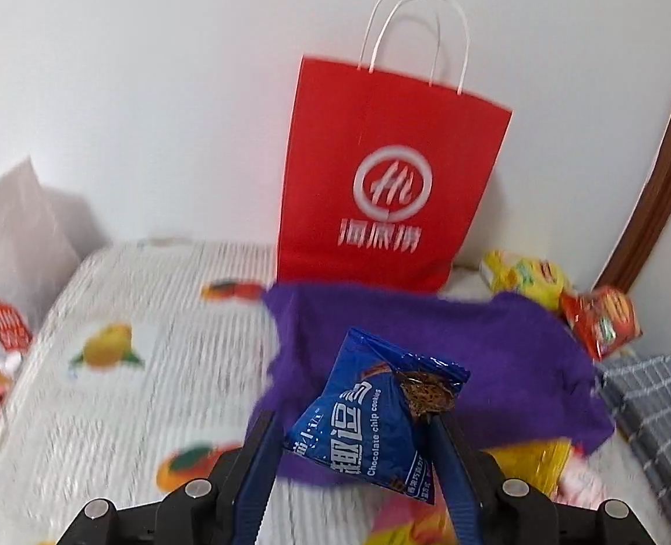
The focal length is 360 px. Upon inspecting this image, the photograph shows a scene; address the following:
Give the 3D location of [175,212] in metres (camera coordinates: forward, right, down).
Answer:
(0.484, -0.234, -0.094)

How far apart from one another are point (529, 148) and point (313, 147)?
13.99 inches

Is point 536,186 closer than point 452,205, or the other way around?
point 452,205

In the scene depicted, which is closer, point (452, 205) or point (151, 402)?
point (151, 402)

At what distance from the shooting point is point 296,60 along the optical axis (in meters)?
0.386

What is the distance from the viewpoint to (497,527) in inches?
2.17

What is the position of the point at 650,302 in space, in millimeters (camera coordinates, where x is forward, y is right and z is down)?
(538, 662, 31)

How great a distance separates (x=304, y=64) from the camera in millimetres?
294

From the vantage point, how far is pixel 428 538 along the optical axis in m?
0.166

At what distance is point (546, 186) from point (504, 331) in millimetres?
286

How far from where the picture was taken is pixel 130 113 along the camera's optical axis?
0.388 metres

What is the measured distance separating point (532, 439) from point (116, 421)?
1.285 ft

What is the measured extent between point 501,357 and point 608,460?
0.188 meters

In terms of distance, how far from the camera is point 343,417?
0.354 feet

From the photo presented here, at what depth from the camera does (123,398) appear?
26.7 cm

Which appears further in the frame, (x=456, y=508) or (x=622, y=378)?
(x=622, y=378)

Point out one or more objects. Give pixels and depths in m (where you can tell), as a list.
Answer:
- white bag (6, 250)
- blue chocolate chip cookie packet (373, 418): 0.107 m
- purple towel (478, 343): 0.404 m
- red paper bag (391, 186): 0.374 m
- fruit-print tablecloth (129, 401): 0.266 m

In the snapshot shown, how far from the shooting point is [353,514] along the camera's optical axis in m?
0.217
